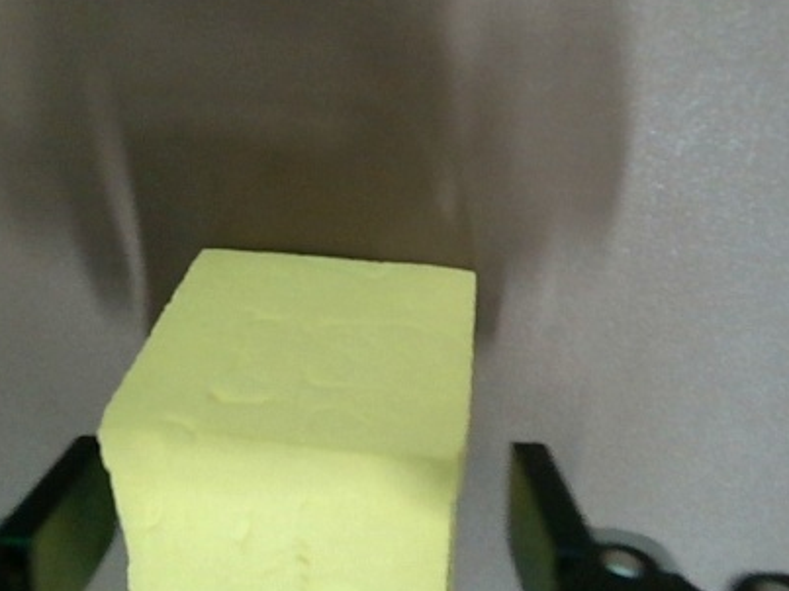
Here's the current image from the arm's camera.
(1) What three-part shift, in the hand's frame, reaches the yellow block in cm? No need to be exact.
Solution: left 0 centimetres, up 3 centimetres and back 4 centimetres
